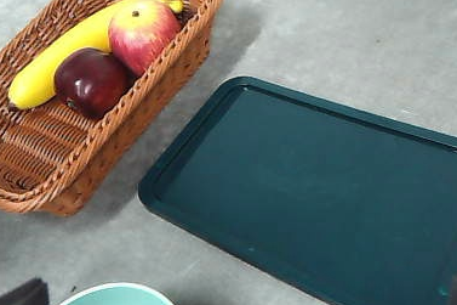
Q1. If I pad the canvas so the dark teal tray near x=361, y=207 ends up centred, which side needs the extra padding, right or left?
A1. right

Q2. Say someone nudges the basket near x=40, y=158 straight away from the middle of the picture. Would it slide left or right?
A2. left

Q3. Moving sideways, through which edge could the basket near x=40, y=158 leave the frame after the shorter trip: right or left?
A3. left

